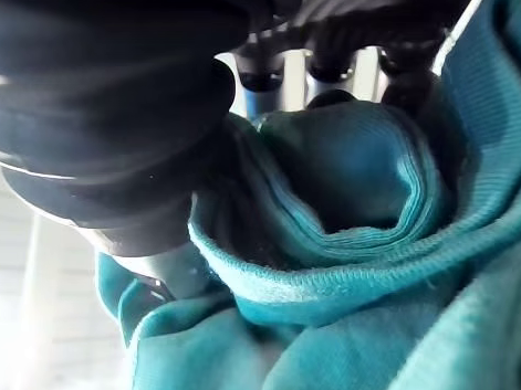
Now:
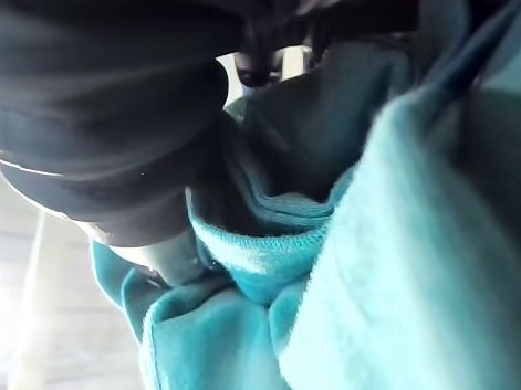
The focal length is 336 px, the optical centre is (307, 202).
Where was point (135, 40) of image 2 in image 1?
on the gripper
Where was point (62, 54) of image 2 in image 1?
on the gripper
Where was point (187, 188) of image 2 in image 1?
on the gripper
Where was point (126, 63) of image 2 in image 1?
on the gripper
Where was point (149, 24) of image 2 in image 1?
on the gripper
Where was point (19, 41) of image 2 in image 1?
on the gripper
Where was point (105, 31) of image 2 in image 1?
on the gripper
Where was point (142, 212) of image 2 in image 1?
on the gripper
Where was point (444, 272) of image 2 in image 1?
out of view
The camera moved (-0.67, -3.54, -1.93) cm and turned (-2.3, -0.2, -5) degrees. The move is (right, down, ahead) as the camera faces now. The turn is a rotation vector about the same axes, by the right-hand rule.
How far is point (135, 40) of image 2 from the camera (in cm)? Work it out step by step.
In image 1: it moves with the camera, so can't triangulate
Depth ≈ 4.2 cm
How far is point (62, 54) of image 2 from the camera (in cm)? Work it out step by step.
In image 1: it moves with the camera, so can't triangulate
Depth ≈ 3.9 cm
